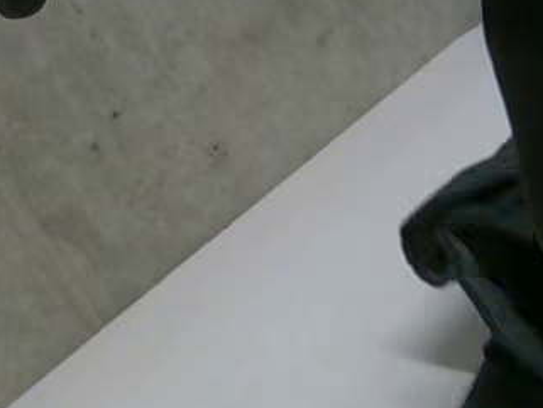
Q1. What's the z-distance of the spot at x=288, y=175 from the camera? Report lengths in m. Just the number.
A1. 0.777

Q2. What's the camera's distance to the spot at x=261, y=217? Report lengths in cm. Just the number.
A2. 68.9

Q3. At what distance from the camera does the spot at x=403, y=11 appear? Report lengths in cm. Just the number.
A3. 88.4

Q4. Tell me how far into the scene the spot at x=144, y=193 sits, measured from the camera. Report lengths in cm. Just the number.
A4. 68.1

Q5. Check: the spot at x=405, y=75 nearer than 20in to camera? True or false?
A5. False.

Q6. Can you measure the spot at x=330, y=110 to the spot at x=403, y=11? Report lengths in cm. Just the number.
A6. 18.6

